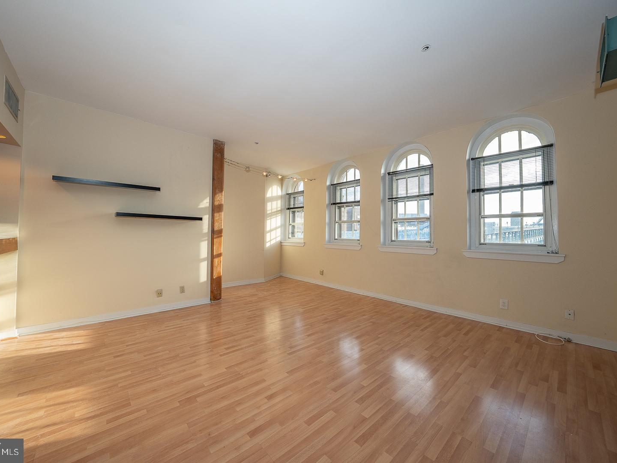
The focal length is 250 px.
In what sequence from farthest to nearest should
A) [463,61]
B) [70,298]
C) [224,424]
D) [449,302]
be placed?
[449,302], [70,298], [463,61], [224,424]

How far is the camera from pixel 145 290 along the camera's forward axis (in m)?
3.72

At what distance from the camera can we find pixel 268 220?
6772 mm

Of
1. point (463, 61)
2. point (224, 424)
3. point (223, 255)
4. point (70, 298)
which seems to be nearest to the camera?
point (224, 424)

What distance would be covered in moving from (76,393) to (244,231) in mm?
4422

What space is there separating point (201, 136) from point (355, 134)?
8.87ft

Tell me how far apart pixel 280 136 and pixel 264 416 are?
392cm

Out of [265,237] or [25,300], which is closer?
[25,300]

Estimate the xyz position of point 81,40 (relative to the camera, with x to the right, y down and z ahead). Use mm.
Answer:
(-2046, -1718, 2137)

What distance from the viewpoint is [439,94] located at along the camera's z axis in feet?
10.2

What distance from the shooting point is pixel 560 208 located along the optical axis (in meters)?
3.31

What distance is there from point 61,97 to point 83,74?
0.82 metres

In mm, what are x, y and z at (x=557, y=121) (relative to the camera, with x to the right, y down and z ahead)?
(3109, -1380, 3325)

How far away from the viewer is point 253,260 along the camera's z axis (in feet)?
20.6

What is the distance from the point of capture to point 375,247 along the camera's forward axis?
5.10 m

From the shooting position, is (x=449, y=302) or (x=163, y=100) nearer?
(x=163, y=100)

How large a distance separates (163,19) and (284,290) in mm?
4675

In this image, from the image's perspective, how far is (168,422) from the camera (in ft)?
5.26

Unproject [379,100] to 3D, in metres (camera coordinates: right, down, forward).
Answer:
(0.88, -1.66, 3.22)

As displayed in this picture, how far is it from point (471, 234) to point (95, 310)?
222 inches

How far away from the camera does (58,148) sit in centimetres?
306

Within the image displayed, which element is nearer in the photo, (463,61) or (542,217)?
(463,61)

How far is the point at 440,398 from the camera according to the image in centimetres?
199
